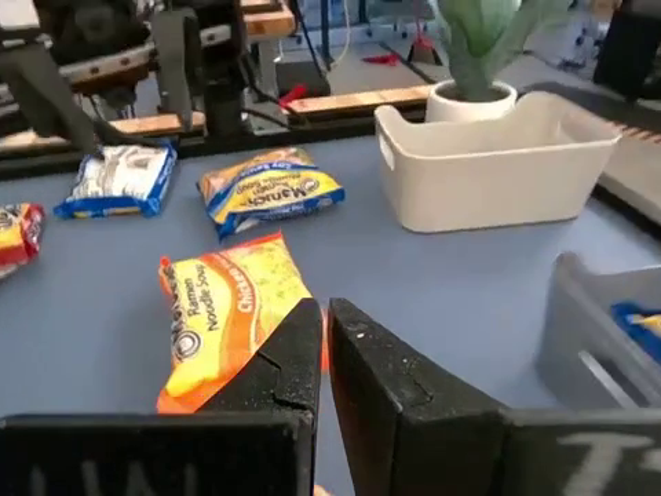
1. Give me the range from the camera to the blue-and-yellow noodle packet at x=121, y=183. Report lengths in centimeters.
Maybe 49.2 cm.
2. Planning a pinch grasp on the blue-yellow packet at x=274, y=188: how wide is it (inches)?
That'd be about 4.9 in.
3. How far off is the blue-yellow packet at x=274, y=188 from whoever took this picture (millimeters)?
Somewhere near 445 mm.
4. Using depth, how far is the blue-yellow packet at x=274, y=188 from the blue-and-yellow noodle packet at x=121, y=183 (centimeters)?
Around 17.5 cm.
